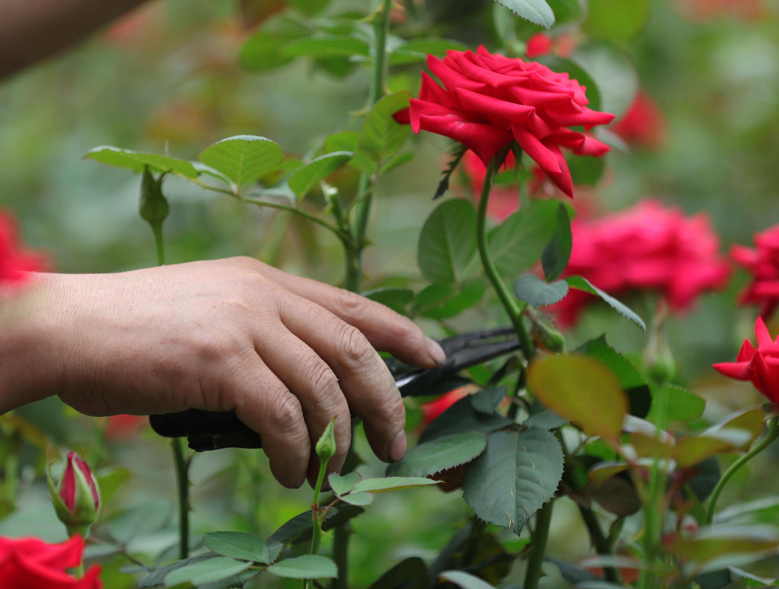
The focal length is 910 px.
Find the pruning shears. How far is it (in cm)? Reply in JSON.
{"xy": [404, 380], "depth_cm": 47.5}
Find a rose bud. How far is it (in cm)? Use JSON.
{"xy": [75, 495], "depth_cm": 41.0}
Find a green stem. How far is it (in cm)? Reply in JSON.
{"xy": [495, 273], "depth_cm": 46.3}
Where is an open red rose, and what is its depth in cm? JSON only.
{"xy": [507, 109], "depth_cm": 42.1}
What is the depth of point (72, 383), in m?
0.434
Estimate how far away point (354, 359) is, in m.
0.451
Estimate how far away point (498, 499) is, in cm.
41.4
